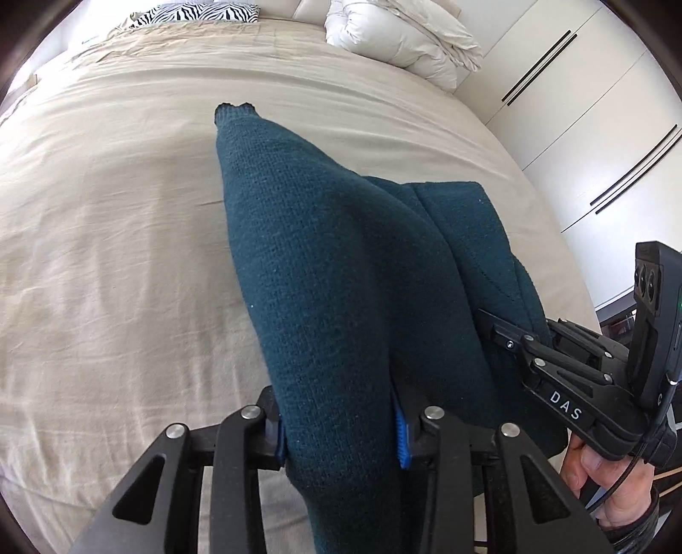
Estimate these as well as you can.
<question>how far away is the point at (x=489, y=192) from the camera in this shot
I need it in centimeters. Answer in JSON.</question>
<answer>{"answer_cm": 43.2}</answer>
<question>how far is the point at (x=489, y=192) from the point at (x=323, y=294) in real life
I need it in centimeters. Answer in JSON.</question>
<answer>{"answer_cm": 50.6}</answer>
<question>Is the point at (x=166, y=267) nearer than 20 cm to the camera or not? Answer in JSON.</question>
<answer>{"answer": true}</answer>
